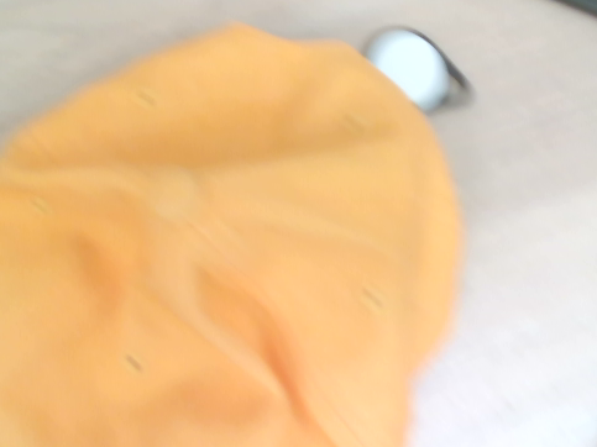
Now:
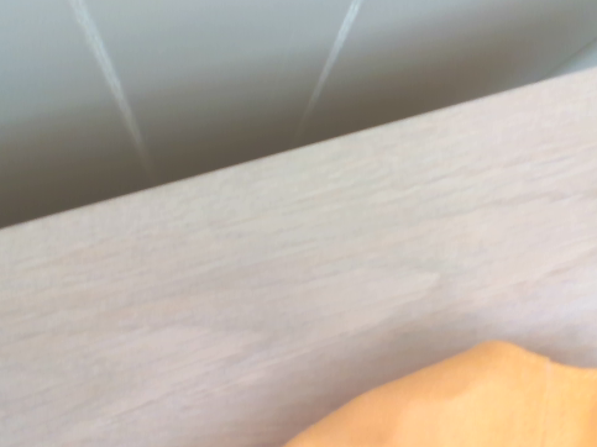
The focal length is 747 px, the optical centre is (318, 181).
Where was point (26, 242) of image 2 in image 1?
out of view
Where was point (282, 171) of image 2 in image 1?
out of view
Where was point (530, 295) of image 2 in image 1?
[279, 7]
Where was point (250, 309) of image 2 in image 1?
[67, 17]
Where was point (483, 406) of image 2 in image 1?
[211, 57]
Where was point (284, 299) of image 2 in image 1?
[92, 10]
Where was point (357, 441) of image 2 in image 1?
[122, 80]
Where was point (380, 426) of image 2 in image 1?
[138, 71]
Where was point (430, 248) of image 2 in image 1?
out of view
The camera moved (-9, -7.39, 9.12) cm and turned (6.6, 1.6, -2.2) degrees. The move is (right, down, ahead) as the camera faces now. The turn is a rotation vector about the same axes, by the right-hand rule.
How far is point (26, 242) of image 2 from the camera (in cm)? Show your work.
In image 1: out of view, so can't triangulate
Depth by eye ≈ 21.6 cm
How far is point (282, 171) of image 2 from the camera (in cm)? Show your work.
In image 1: out of view, so can't triangulate
Depth by eye ≈ 22.9 cm
